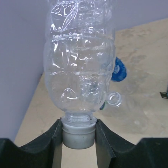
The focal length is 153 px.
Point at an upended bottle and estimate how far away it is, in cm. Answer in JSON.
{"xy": [79, 59], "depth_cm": 10.7}
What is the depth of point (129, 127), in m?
0.485
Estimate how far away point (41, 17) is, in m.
0.813
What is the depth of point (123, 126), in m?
0.497
